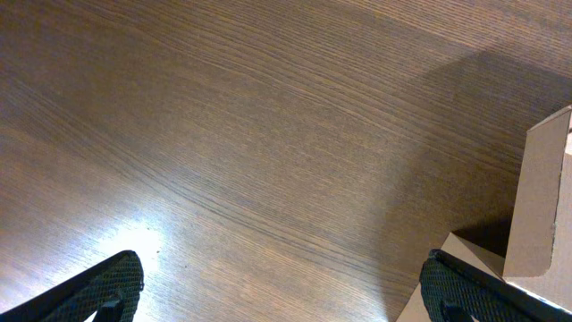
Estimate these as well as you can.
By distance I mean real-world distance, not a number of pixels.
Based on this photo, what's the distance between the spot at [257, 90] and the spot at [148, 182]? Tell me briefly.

Straight line: 17.9 centimetres.

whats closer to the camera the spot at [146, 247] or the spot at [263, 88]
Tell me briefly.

The spot at [263, 88].

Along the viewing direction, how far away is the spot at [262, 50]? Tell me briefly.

Its depth is about 31.8 centimetres.

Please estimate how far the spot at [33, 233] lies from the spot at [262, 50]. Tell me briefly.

Approximately 40.6 centimetres.

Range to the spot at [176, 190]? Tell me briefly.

Looks like 35.6 centimetres.

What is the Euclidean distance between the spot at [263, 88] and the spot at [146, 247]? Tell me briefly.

Best guess: 25.3 centimetres.

